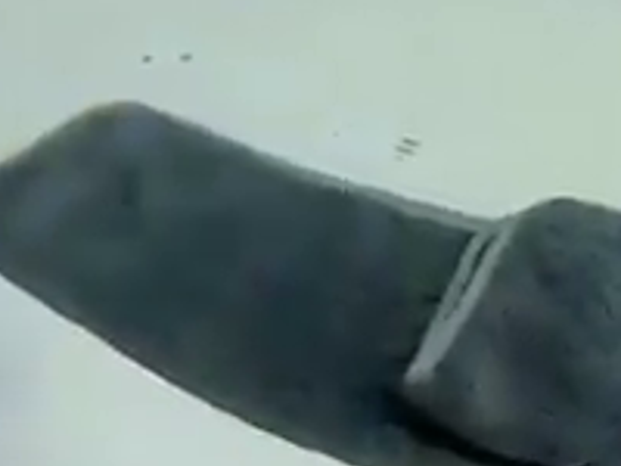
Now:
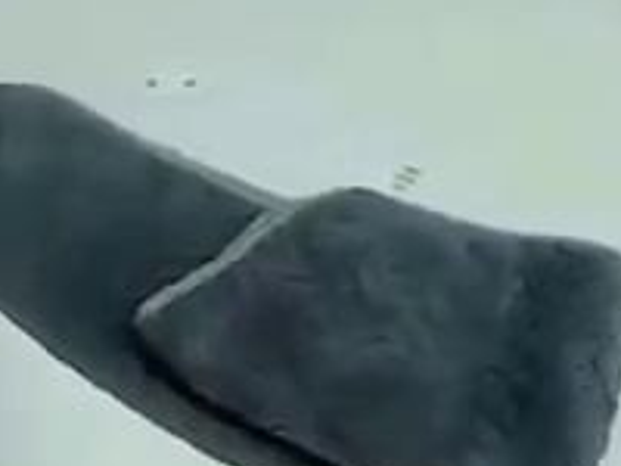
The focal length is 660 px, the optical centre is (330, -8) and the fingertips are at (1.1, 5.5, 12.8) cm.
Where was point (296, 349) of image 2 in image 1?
[329, 329]
